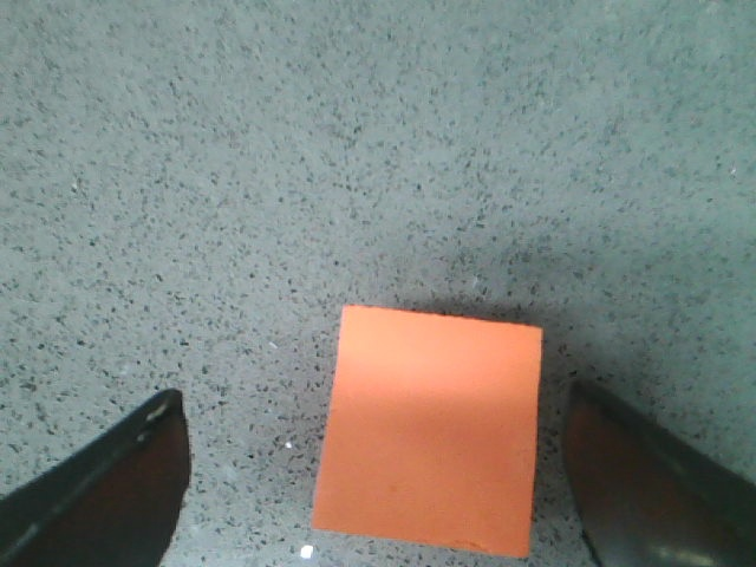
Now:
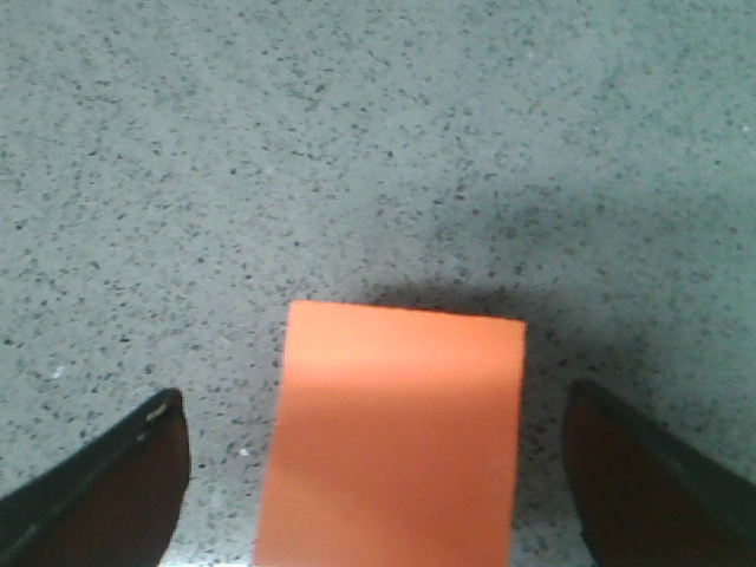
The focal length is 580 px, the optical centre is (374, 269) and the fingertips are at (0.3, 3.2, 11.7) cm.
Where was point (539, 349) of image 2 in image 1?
[552, 360]
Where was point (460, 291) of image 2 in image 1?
[481, 307]
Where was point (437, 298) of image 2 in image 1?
[461, 313]
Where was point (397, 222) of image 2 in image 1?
[425, 246]
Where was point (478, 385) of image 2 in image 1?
[503, 382]
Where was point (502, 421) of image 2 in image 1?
[523, 415]
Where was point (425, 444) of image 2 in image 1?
[458, 433]
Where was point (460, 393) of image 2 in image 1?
[487, 389]
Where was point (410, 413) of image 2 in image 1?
[444, 405]
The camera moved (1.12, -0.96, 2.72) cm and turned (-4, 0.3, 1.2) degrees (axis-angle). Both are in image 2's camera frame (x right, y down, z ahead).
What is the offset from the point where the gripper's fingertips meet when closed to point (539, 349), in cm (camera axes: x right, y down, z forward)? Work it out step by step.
In image 1: (552, 360)
Lens distortion: small
Without the rotation = (552, 360) rotated by (4, -0.3, -1.2) degrees = (549, 315)
Parallax in y = 315 − 349 = -34 px
Pixels from centre = 315 − 269 = 46 px
Depth = (focal length × move down − pixels from centre × move ahead) ÷ parallax = (580 × (-0.96) − 46 × 2.72) ÷ (-34) = (-556.8 − 125.12) ÷ (-34) = -681.92 ÷ (-34) = 20.1 cm
Right of the camera = (x − centre x) × depth ÷ focal length = (539 − 374) × 20.1 ÷ 580 = 5.7 cm
Down from the camera = (y − centre y) × depth ÷ focal length = (349 − 269) × 20.1 ÷ 580 = 2.8 cm
From the fingertips = (right, down, depth) − fingertips = (5.7, 2.8, 20.1) − (0.3, 3.2, 11.7) = (5.4, -0.4, 8.4) cm
Between the fingers? no
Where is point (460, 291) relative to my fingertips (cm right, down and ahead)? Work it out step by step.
In image 1: (481, 307)
Lens distortion: small
Without the rotation = (481, 307) rotated by (4, -0.3, -1.2) degrees = (478, 264)
Parallax in y = 264 − 291 = -27 px
Pixels from centre = 264 − 269 = -5 px
Depth = (focal length × move down − pixels from centre × move ahead) ÷ parallax = (580 × (-0.96) − (-5) × 2.72) ÷ (-27) = (-556.8 − (-13.6)) ÷ (-27) = -543.2 ÷ (-27) = 20.1 cm
Right of the camera = (x − centre x) × depth ÷ focal length = (460 − 374) × 20.1 ÷ 580 = 3.0 cm
Down from the camera = (y − centre y) × depth ÷ focal length = (291 − 269) × 20.1 ÷ 580 = 0.8 cm
From the fingertips = (right, down, depth) − fingertips = (3.0, 0.8, 20.1) − (0.3, 3.2, 11.7) = (2.7, -2.4, 8.4) cm
Between the fingers? no
